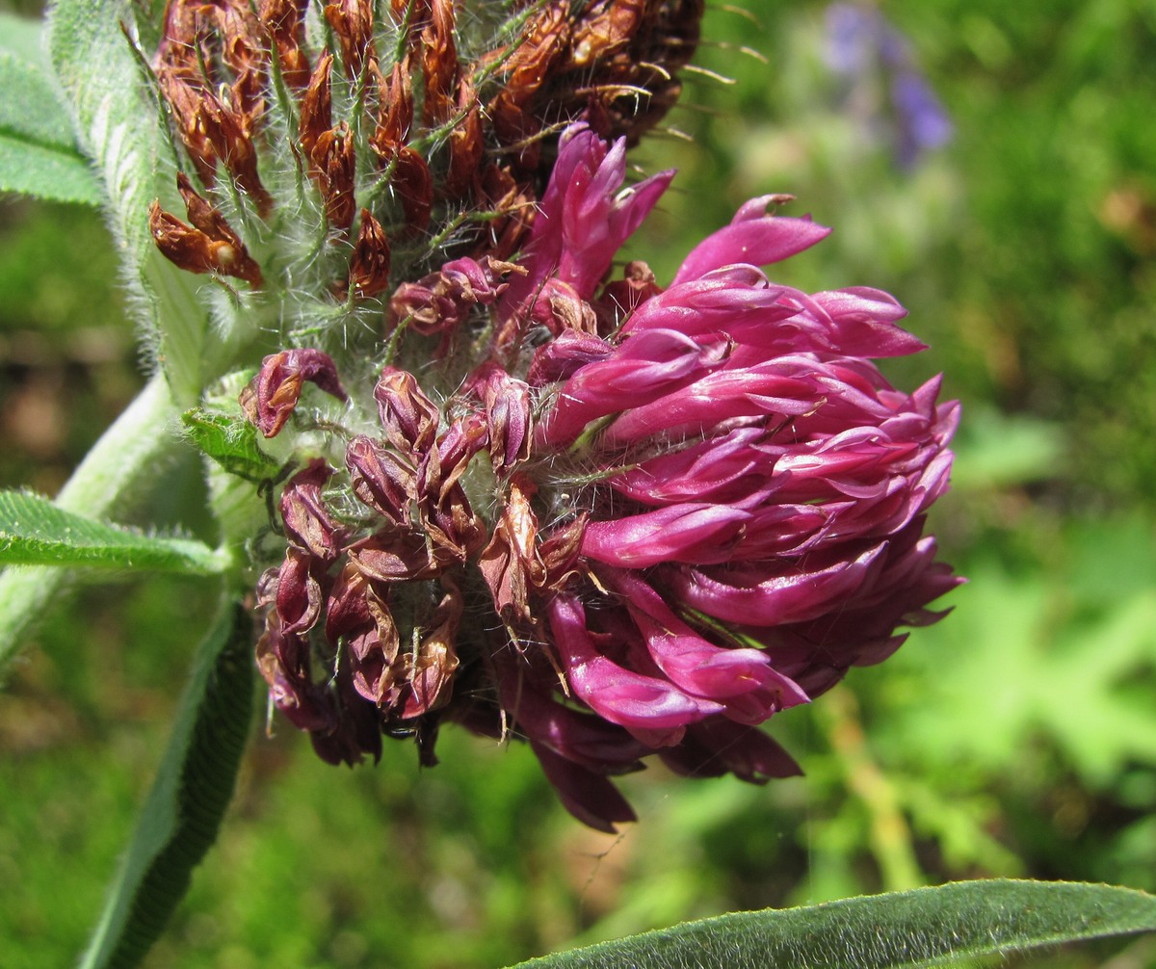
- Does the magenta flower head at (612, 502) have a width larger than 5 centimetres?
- no
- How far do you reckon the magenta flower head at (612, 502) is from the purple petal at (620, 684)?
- roughly 1.0 centimetres
